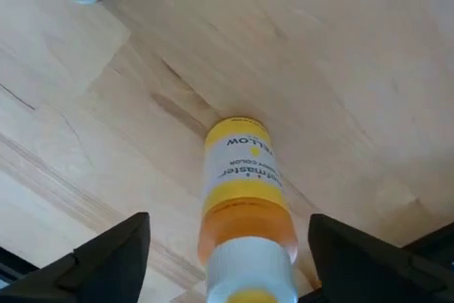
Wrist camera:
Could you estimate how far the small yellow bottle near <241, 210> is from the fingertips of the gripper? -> 1.0 cm
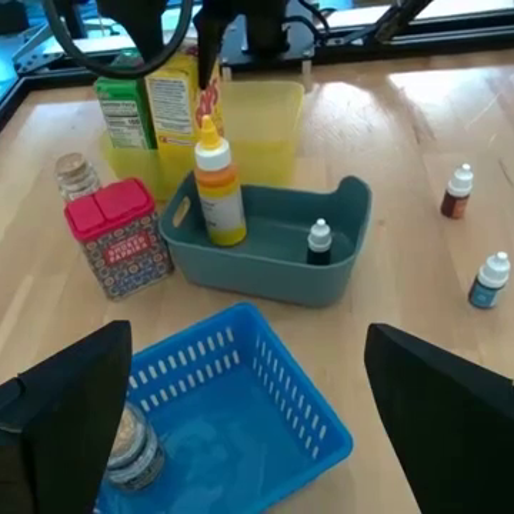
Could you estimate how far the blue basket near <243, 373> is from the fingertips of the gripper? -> 22.5 cm
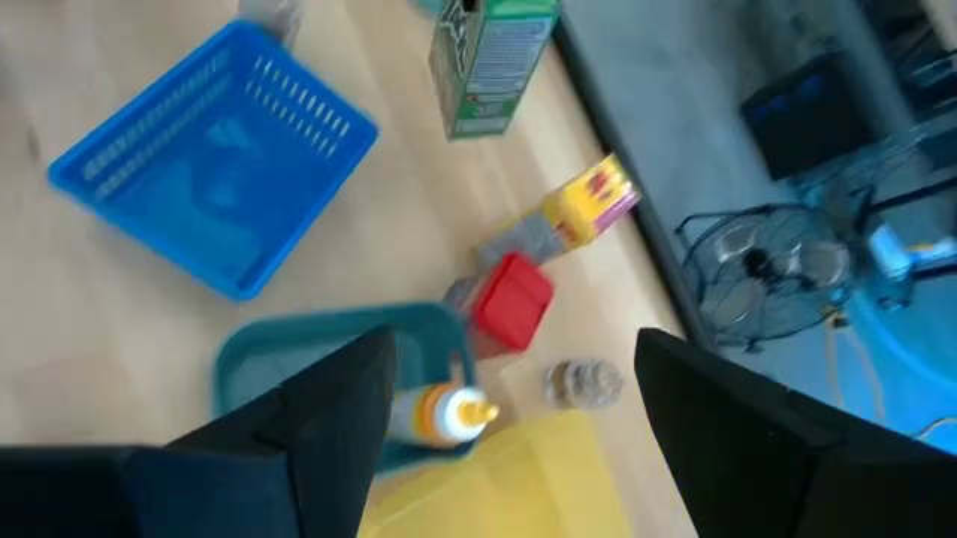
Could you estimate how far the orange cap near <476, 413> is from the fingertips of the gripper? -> 16.9 cm
